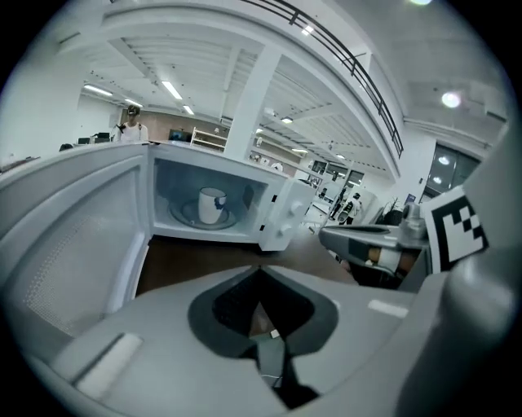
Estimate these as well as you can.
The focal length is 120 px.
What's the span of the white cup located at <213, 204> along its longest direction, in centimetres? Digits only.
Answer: 10.5
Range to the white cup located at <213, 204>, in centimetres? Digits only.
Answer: 31.3
